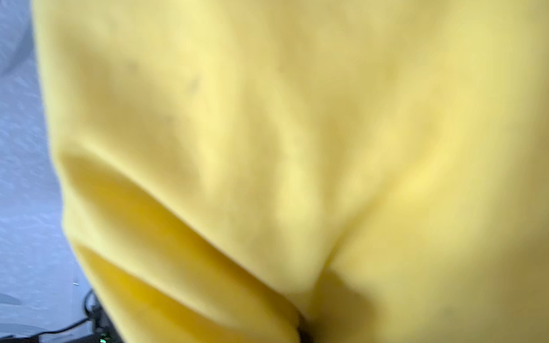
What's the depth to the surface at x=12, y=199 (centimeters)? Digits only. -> 51.8
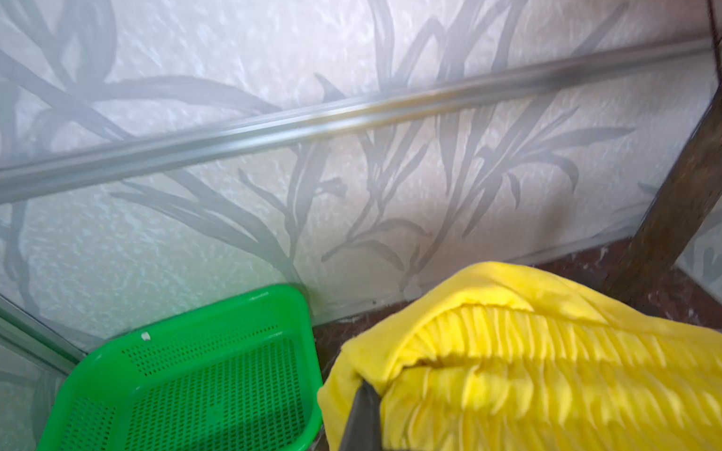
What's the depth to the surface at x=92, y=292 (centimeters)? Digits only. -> 51.9
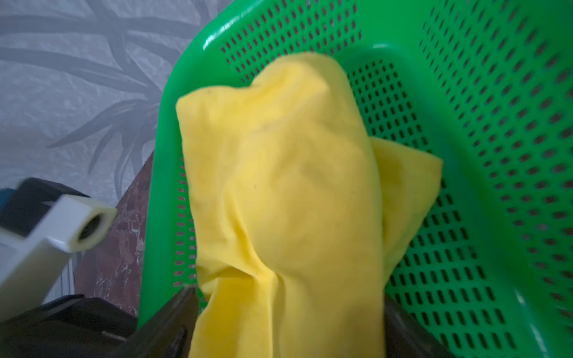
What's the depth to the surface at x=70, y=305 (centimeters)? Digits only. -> 14.3
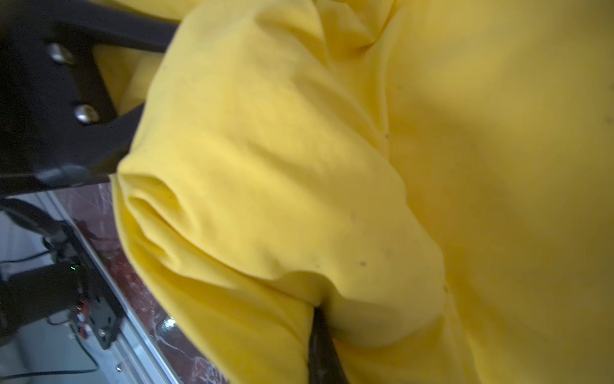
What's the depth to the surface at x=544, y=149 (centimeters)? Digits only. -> 9.2
